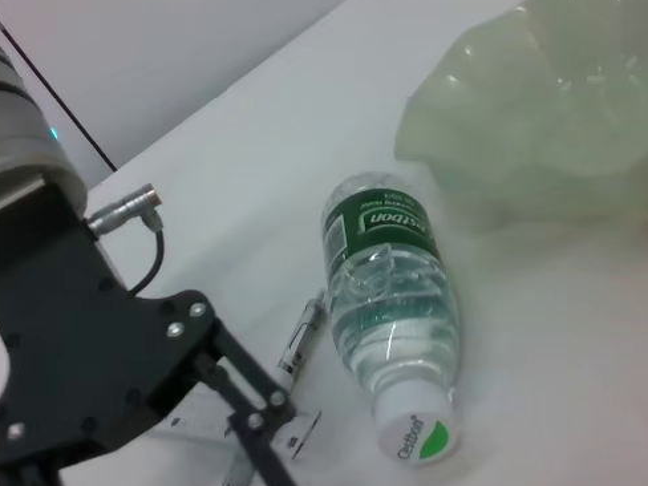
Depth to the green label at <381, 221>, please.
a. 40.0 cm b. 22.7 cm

a. 40.0 cm

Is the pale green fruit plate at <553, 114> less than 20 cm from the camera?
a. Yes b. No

b. No

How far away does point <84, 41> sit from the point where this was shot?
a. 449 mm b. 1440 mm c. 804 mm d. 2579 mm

c. 804 mm

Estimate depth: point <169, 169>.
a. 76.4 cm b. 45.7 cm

a. 76.4 cm

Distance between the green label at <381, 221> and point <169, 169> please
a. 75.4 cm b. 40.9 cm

b. 40.9 cm

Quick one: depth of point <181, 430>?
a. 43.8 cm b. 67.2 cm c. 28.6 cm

a. 43.8 cm

